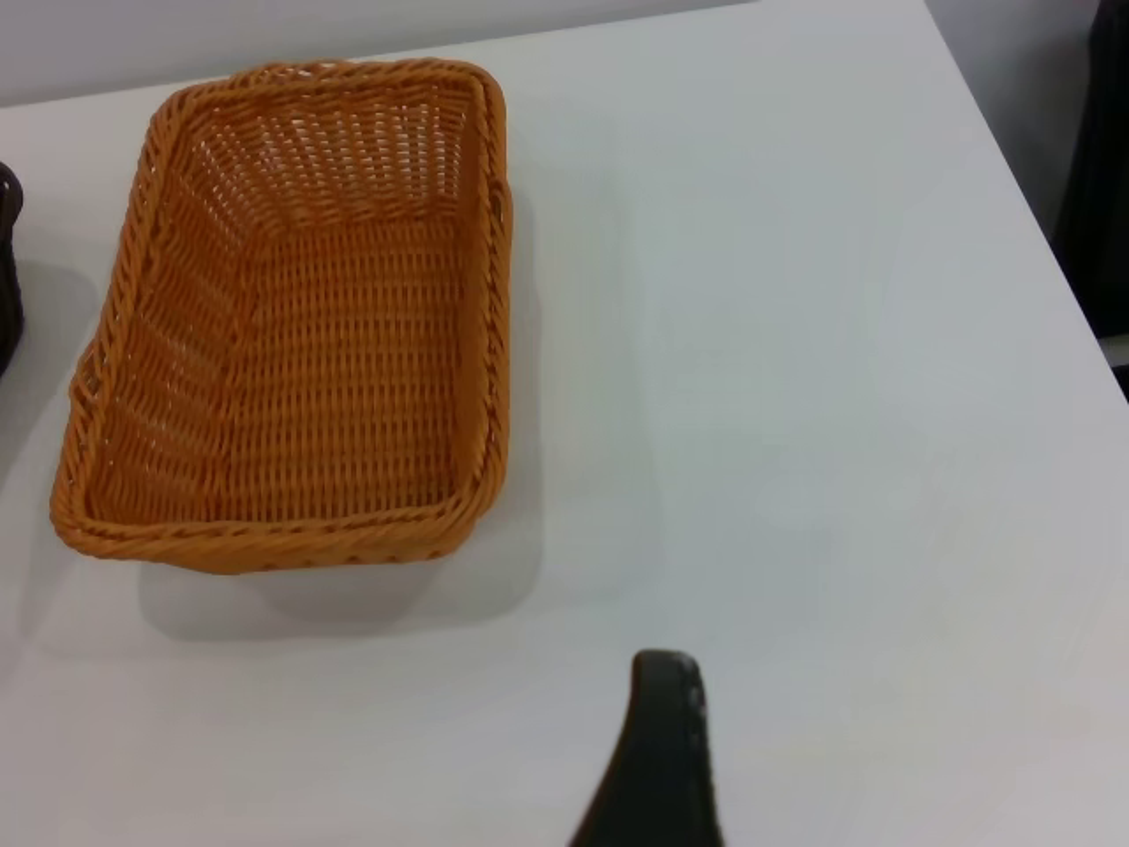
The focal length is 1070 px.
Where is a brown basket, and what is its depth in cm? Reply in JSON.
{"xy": [291, 383], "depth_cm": 59.1}
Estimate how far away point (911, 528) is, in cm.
51.6
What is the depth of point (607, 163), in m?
0.661
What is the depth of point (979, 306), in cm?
58.5
